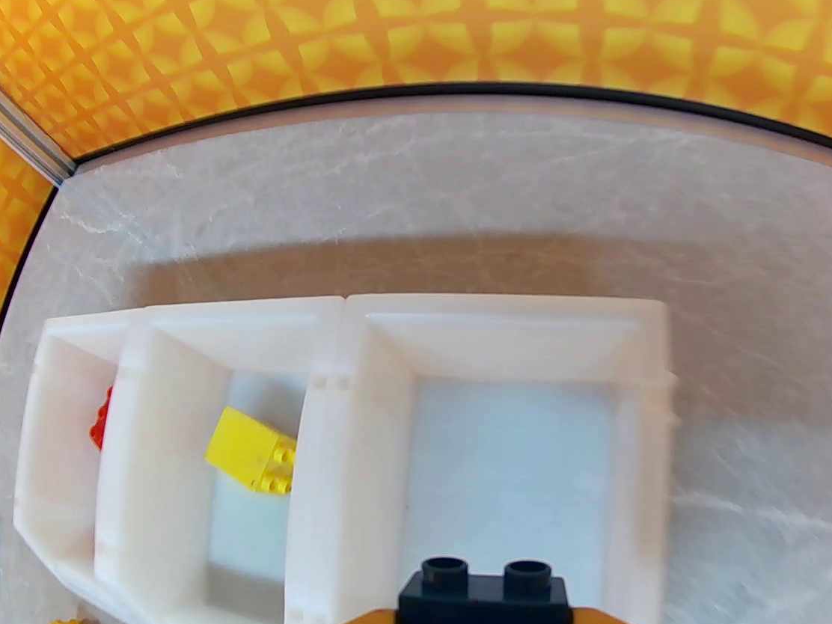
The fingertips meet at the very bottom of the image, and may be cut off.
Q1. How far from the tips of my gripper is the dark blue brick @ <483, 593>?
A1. 0.009 metres

